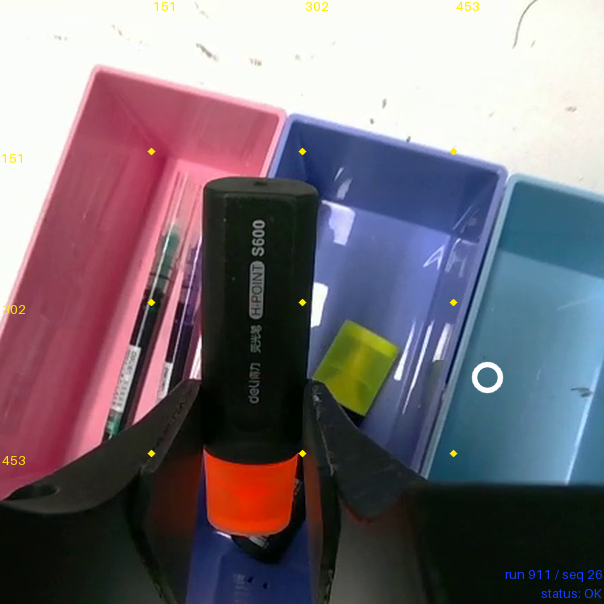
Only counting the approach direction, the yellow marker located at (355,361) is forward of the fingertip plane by 48 mm.
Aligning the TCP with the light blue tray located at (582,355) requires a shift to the right.
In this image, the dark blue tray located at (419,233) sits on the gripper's right.
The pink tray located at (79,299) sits 226 mm from the camera.
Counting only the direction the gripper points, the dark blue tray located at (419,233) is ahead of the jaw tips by 102 mm.
